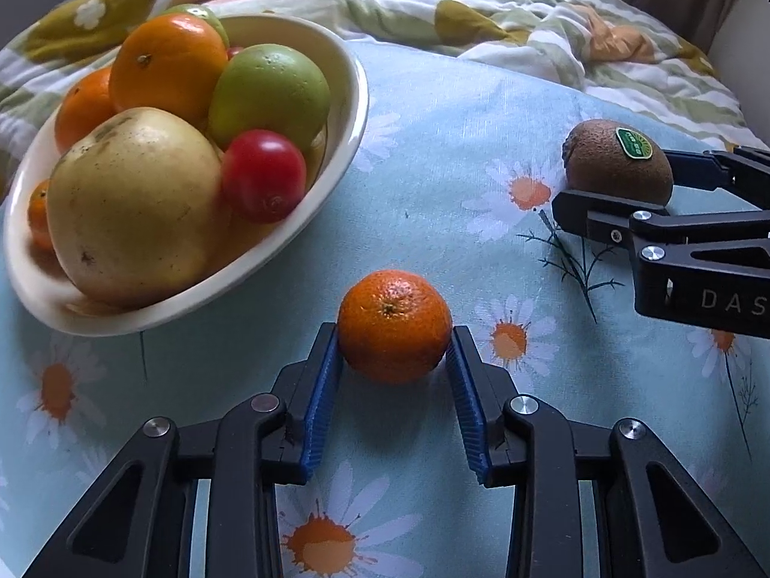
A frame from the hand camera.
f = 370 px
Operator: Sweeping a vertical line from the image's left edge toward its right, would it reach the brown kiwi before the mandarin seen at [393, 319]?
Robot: no
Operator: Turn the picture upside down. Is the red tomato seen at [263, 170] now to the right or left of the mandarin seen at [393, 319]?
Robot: right
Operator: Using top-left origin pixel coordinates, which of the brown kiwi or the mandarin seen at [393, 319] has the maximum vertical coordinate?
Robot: the mandarin
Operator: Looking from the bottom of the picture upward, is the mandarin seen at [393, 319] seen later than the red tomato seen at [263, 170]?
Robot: no
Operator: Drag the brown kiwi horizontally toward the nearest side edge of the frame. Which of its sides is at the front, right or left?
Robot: right
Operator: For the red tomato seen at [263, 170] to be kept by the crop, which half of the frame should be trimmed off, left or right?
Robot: right
